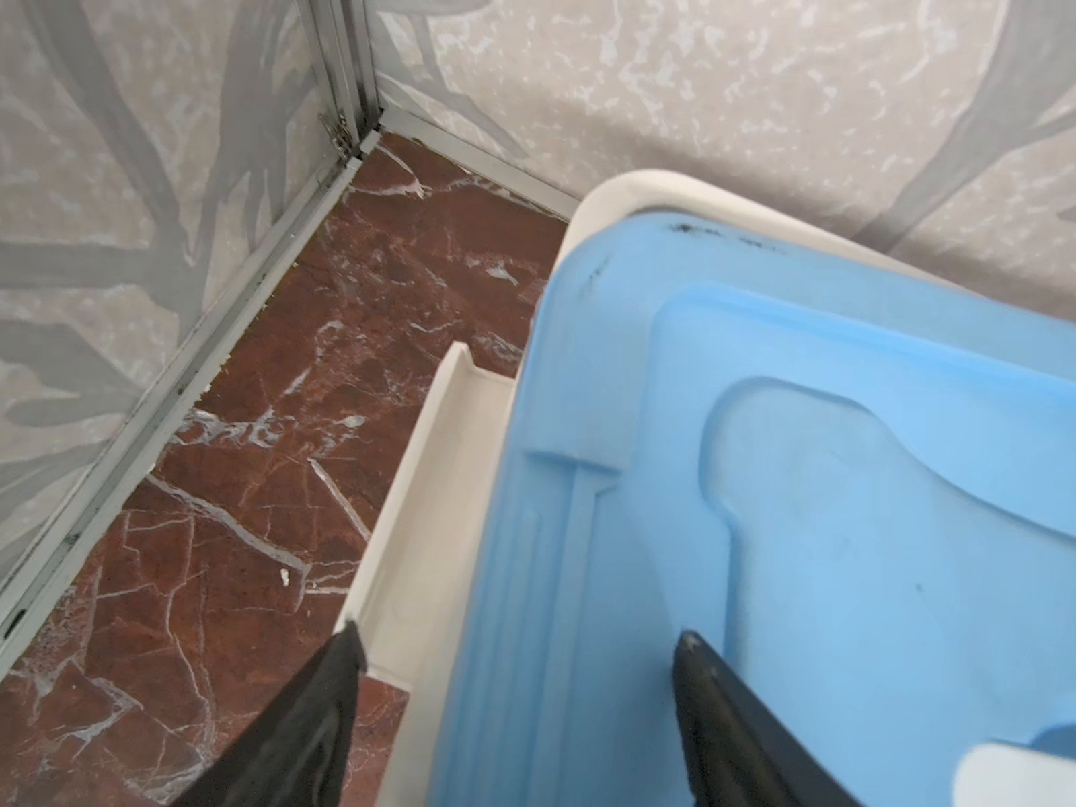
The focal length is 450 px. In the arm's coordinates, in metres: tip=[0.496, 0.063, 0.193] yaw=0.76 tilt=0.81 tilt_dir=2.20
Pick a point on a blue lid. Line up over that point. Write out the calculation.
Blue lid: at (849, 489)
Going straight down, the gripper lands at: (509, 664)
Offset right in the picture ≈ 0.085 m
Offset up in the picture ≈ 0.034 m
Picture right, in the arm's axes = (cos(yaw), sin(yaw)) = (cos(0.76), sin(0.76)) = (0.725, 0.689)
Picture up, in the arm's axes = (-sin(yaw), cos(yaw)) = (-0.689, 0.725)
Move = offset right · picture right + offset up · picture up = 0.085 · (0.725, 0.689) + 0.034 · (-0.689, 0.725) = (0.038, 0.083) m
Target = tip + move = (0.496, 0.063) + (0.038, 0.083) = (0.534, 0.146) m
Length of the move = √(0.038² + 0.083²) = 0.091 m
Lined up before the move (within 0.02 m)? 0.091 ≥ 0.02, so no
